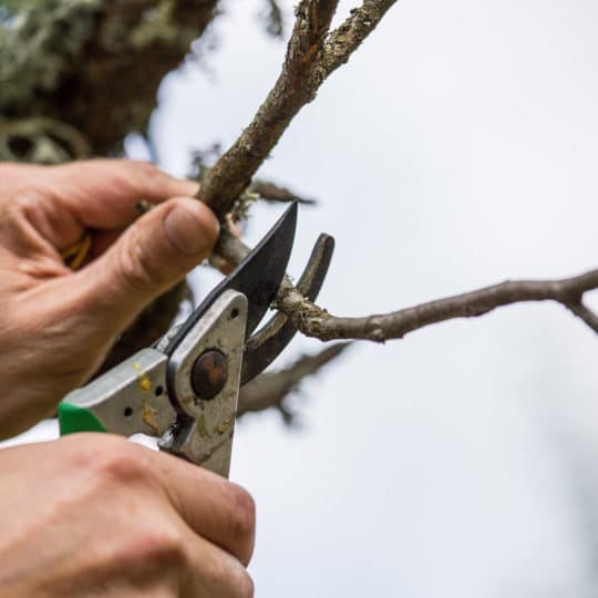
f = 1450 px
> The pivot bolt at (209,374) is how far from the camera?
(a) 20.1 in
(b) 41.7 in
a
> Farther one, the green rubber handle grip at (78,420) or the spot at (37,267)?
(a) the green rubber handle grip at (78,420)
(b) the spot at (37,267)
b
> Depth reading at the curved cutting blade at (280,321)?
(a) 38.9 in
(b) 21.3 in
(c) 11.7 in
b
> I need to know: is the spot at (403,325) nearer the camera than the spot at (132,238) is?
(a) Yes
(b) No
a
> Can you tell how far the spot at (264,150) is from the camera?
(a) 96.5 in
(b) 22.4 in
(c) 200.4 in
(d) 46.5 in
b
> How far are the curved cutting blade at (280,321) and the green rubber handle grip at (78,420) from each other?
(a) 2.0 in
(b) 3.7 in
b
